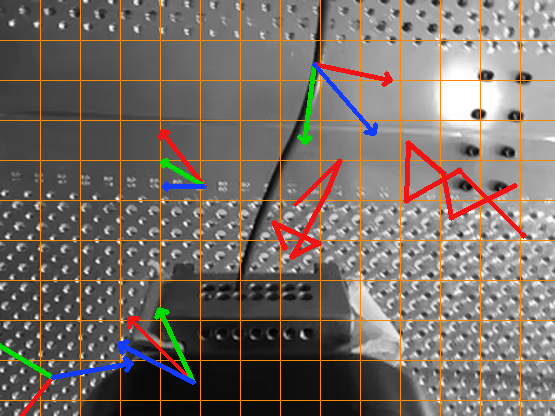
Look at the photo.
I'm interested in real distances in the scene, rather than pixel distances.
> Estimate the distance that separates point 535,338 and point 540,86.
about 23.2 cm
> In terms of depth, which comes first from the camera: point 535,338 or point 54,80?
point 54,80
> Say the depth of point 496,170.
about 45.5 cm
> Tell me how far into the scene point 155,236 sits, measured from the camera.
about 46.3 cm
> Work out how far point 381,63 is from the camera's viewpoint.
about 42.7 cm
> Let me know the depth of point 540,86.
about 43.6 cm
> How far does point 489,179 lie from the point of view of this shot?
about 45.7 cm
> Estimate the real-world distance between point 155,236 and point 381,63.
about 24.1 cm
